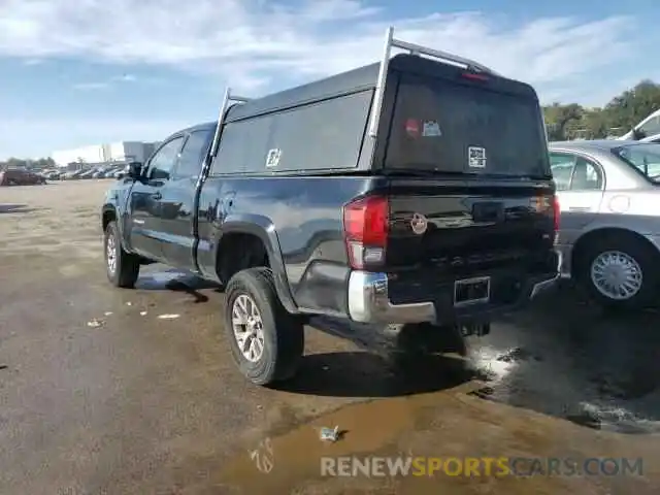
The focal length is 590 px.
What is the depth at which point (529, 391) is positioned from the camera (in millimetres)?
4168

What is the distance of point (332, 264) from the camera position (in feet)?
11.7

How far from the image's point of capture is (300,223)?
12.5 ft

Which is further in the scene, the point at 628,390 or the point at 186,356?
the point at 186,356

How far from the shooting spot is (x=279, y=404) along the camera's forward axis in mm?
4020

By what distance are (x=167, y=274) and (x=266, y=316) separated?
16.5 ft

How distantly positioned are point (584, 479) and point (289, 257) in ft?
6.95

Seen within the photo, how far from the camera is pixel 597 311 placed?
6.05 m

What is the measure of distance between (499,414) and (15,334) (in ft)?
15.1

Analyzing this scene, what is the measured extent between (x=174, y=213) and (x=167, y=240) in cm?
33

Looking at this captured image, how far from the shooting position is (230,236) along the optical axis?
4688 millimetres

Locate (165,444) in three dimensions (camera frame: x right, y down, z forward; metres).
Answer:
(-0.97, 1.16, 3.48)

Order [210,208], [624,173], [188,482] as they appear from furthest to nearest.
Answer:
[624,173], [210,208], [188,482]

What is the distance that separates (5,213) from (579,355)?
21.6m

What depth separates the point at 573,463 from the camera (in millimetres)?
3188

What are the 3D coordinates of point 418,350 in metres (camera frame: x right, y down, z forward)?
(0.76, 0.88, 5.11)

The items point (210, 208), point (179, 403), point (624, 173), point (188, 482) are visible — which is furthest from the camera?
point (624, 173)

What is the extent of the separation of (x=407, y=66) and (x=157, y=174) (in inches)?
141

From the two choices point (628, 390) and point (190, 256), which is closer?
point (628, 390)

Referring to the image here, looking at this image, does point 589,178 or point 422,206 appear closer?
point 422,206

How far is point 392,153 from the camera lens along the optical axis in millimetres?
3605

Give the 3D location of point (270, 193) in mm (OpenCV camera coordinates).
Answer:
(-417, -381, 4168)

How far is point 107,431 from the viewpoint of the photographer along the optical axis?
3.66 metres
